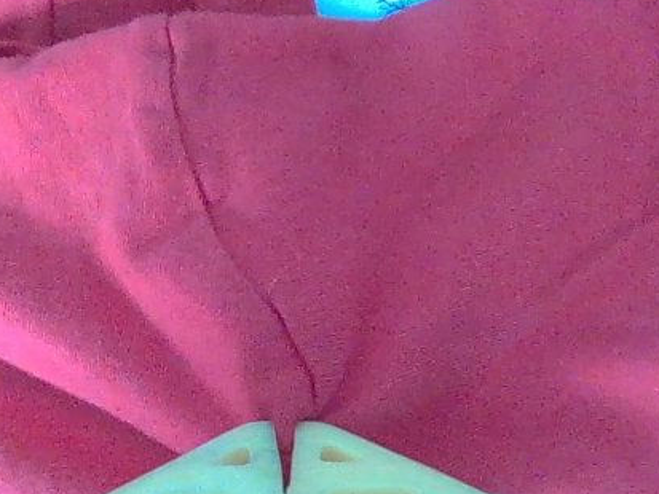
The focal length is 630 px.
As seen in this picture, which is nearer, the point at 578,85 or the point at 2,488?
the point at 2,488

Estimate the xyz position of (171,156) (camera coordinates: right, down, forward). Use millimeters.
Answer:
(-38, -21, 145)

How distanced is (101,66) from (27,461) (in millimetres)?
96

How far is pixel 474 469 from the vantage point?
14.1cm

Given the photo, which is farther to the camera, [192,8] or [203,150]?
[192,8]

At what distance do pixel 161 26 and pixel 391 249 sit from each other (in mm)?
82

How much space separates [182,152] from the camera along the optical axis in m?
0.146

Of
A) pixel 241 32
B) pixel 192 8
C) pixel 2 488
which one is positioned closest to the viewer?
pixel 2 488

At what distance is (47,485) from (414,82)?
0.132 meters

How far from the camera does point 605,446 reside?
0.147 meters

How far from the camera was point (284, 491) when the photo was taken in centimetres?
7.2

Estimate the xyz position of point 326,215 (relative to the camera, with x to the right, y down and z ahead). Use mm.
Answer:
(-1, -7, 149)

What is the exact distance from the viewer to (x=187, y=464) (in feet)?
0.255

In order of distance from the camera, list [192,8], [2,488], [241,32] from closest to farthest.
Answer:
[2,488], [241,32], [192,8]

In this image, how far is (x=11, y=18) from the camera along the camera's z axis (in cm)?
18.5

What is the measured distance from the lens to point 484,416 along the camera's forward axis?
0.470 ft

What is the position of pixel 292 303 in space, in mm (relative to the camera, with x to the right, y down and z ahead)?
(-8, 12, 139)

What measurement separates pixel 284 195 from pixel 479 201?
49 mm

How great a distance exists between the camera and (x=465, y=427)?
0.142 metres

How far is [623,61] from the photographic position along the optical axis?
17.0 centimetres

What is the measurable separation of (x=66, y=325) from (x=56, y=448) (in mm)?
28

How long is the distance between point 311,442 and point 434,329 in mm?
66
